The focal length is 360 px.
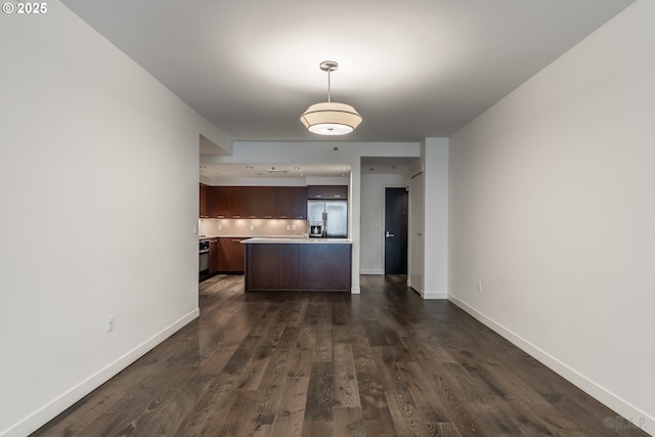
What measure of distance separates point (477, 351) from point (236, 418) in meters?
2.36

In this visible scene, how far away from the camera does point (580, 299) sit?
8.91 ft

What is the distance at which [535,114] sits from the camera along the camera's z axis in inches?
131

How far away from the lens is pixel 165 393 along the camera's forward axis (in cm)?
256

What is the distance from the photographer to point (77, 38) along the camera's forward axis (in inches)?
95.5

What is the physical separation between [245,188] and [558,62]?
6.90m

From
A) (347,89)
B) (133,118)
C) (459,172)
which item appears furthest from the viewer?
(459,172)

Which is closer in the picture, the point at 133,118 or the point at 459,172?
the point at 133,118

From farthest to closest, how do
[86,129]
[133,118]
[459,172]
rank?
[459,172], [133,118], [86,129]

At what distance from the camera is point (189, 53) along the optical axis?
295cm

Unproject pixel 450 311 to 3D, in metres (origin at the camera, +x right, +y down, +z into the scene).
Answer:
(1.73, 1.31, 5.02)

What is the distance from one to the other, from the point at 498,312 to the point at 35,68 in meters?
4.56

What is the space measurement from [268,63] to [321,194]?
17.3 feet

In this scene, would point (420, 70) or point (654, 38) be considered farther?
point (420, 70)

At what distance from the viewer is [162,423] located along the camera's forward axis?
2.18m

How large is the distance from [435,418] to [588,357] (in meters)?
1.31

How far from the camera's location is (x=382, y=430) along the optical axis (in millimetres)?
2117

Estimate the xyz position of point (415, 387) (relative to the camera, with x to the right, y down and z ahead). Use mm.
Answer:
(657, 1268, 2680)

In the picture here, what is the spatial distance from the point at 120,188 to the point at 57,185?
0.65 m

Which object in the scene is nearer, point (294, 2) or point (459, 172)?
point (294, 2)

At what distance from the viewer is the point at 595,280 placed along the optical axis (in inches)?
101

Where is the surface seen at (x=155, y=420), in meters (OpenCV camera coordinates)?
(-1.07, 1.25, 2.22)

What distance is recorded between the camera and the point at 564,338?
2887 mm
